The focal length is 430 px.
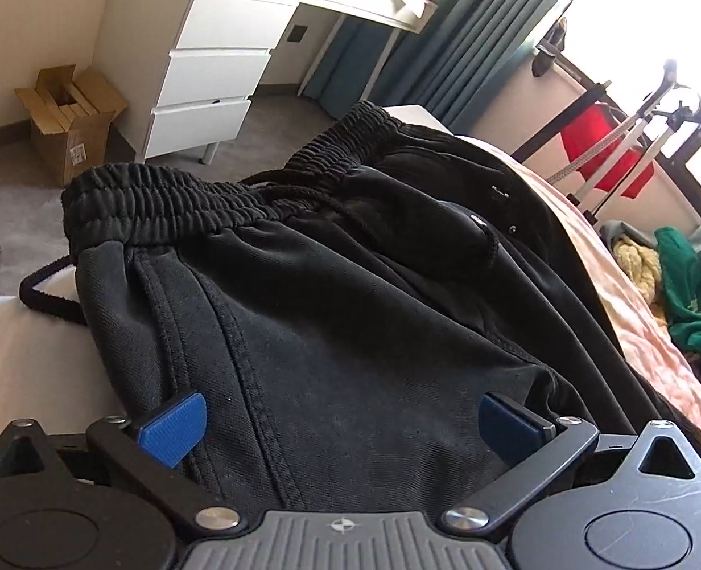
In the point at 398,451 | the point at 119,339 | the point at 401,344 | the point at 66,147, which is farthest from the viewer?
the point at 66,147

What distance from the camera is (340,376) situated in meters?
0.239

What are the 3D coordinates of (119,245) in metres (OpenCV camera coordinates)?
(-0.117, -0.021, 0.195)

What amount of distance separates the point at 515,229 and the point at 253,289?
0.313 m

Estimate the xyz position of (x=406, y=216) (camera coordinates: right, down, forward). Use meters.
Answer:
(0.046, -0.056, 0.350)

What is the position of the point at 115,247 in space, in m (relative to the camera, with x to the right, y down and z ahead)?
(-0.118, -0.019, 0.192)

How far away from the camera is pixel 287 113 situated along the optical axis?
1906 millimetres

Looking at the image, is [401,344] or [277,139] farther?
[277,139]

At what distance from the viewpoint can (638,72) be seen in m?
1.461

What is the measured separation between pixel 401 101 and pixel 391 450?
6.499 ft

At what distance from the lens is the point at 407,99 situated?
1915 mm

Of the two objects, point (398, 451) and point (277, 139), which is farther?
point (277, 139)

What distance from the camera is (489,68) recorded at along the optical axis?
1643 millimetres

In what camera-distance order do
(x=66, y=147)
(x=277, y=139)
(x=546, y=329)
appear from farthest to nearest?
(x=277, y=139), (x=66, y=147), (x=546, y=329)

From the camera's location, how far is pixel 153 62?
3.018ft

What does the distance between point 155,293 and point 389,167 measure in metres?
0.282

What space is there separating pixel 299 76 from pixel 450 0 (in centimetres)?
85.3

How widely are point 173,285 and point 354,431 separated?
4.74 inches

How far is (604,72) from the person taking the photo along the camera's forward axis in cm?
155.0

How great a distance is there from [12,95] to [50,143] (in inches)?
9.53

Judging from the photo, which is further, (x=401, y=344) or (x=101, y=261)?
(x=401, y=344)

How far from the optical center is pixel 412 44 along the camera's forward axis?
1766mm

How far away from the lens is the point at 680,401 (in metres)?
0.591
